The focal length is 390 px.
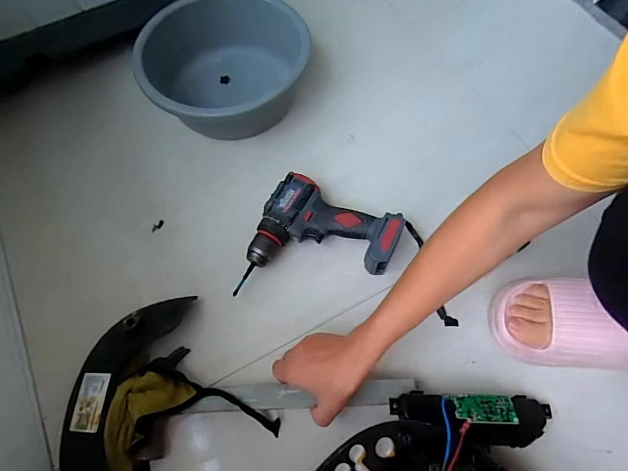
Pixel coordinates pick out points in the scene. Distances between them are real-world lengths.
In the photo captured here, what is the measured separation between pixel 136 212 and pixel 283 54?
37.4 centimetres

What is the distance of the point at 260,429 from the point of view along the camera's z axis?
48.3 centimetres

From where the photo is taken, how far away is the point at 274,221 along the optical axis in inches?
21.42

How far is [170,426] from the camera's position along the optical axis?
48.3 centimetres

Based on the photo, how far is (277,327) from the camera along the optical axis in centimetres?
54.9

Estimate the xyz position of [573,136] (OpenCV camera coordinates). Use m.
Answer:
(0.179, -0.068, 0.272)

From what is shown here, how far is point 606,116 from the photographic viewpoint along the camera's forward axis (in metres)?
0.245

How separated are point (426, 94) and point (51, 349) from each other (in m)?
0.733

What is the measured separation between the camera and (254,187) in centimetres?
62.7

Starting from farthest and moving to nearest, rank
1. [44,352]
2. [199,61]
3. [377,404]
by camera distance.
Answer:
[199,61] > [44,352] > [377,404]

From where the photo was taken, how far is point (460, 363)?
51.3 centimetres

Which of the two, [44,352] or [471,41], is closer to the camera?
[44,352]

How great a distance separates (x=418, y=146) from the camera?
68.1cm

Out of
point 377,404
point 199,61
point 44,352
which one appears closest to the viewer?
point 377,404

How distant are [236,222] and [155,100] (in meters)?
0.219

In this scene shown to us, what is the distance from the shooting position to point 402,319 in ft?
1.323

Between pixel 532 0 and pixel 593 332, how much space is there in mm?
670

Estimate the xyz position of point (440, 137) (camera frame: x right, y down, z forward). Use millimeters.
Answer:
(224, -174, 695)

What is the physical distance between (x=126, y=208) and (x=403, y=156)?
0.463 meters

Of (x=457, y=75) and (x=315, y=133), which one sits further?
(x=457, y=75)

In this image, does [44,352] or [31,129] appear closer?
[44,352]

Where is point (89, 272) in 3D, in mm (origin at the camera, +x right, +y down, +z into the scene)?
(-345, 57, 605)

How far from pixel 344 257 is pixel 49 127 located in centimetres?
56.0
